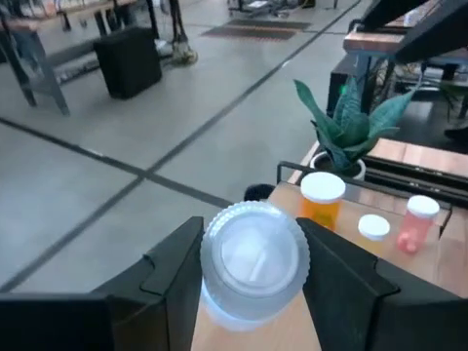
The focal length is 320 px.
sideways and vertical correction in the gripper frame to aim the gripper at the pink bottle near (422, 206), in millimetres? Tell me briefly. Go 178 millimetres to the right and 73 millimetres down.
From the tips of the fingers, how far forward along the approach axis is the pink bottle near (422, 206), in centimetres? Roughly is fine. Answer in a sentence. Along where the gripper points, the separation between its tips and the pink bottle near (422, 206) is 18 centimetres.
